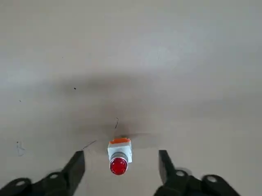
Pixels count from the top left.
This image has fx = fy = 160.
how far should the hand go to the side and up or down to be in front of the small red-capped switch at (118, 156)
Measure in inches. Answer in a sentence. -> That's 0.4 inches left and 1.6 inches down.
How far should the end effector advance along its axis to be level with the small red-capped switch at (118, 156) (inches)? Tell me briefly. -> About 3.0 inches, forward only.
